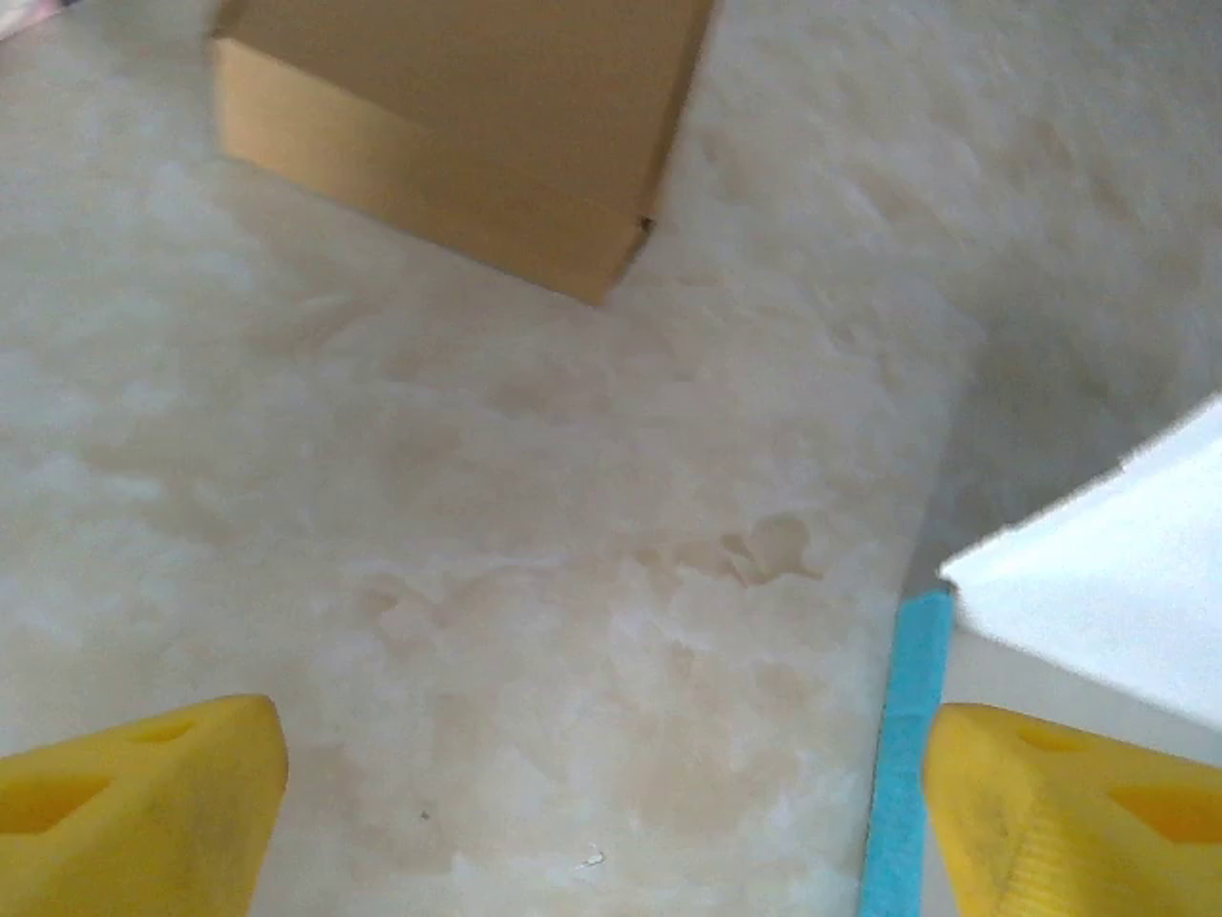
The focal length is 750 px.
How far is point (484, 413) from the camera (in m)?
0.274
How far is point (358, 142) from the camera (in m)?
0.250
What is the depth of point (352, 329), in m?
0.267
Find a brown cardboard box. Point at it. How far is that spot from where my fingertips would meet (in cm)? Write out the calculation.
Where the fingertips would meet: at (604, 739), depth ≈ 9.4 cm
Brown cardboard box: at (503, 128), depth ≈ 24.9 cm
Ahead = object depth - fingertip depth = 24.9 - 9.4 = 15.5 cm
Right of the fingertips ≈ -3.2 cm
Down from the fingertips ≈ -14.6 cm
Total distance = √(ahead² + right² + down²) = √(15.5² + (-3.2)² + (-14.6)²) = 21.5 cm
